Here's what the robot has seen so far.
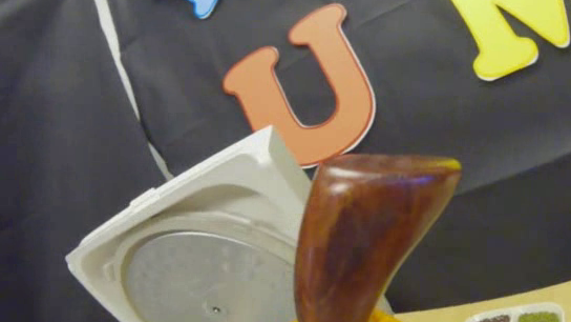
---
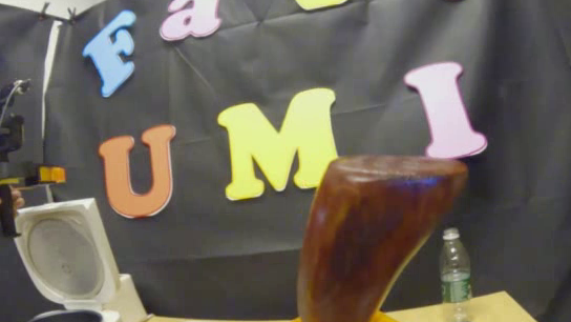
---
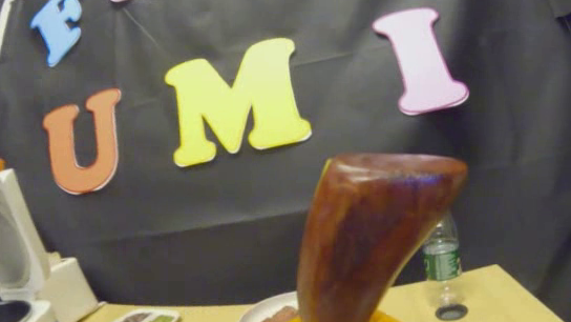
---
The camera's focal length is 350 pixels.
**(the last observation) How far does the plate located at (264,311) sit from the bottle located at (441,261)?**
36.3 cm

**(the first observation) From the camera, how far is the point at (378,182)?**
6.8 cm

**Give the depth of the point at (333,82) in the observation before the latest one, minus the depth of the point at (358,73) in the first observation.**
38.6 cm

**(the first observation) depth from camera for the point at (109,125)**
75.7 cm

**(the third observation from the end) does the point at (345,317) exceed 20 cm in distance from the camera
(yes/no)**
No

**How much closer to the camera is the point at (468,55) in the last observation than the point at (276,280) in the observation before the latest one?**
23.2 cm

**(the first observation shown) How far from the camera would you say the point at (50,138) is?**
81.8 cm

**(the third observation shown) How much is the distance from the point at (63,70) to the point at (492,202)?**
126.4 cm

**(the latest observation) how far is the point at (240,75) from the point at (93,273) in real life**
74.0 cm

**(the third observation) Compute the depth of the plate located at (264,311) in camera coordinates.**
62.0 cm

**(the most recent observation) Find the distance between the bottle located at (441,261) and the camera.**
49.9 cm

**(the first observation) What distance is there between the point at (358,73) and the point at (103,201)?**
69.5 cm

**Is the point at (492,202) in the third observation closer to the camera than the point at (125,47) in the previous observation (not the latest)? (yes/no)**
Yes

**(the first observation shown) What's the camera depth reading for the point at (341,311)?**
7.7 cm

